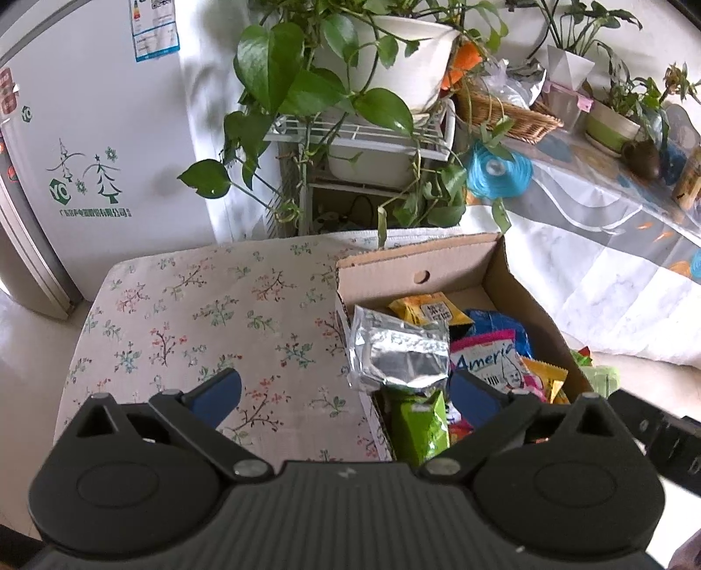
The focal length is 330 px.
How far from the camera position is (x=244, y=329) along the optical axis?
0.344 metres

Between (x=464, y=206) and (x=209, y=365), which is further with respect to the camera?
(x=464, y=206)

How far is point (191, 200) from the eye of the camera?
383 millimetres

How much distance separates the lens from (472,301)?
36.6 centimetres

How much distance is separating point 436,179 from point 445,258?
13.1cm

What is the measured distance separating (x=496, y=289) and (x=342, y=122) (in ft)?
0.842

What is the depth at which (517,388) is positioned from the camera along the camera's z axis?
214 mm

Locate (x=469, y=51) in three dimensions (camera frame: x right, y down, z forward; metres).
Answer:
(0.175, -0.348, 0.345)

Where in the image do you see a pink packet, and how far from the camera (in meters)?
(481, 354), 0.249 meters

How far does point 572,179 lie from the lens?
384 millimetres

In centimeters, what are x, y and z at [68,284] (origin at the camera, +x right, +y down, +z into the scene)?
(-72.9, -2.9, 62.2)

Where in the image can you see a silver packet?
[402,354]

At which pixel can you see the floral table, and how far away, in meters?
(197, 316), 0.354 meters

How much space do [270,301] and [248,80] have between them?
0.792 feet

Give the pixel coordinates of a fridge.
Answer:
(44, 175)

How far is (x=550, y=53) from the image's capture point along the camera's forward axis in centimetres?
43.2

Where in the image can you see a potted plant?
(385,65)

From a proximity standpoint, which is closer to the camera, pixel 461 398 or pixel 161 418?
pixel 161 418

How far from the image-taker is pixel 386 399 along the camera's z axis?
0.791 feet

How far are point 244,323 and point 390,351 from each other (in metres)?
0.186

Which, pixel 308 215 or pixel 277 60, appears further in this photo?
pixel 308 215

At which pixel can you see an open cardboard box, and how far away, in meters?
[415,267], 0.325 meters

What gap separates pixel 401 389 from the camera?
0.227m
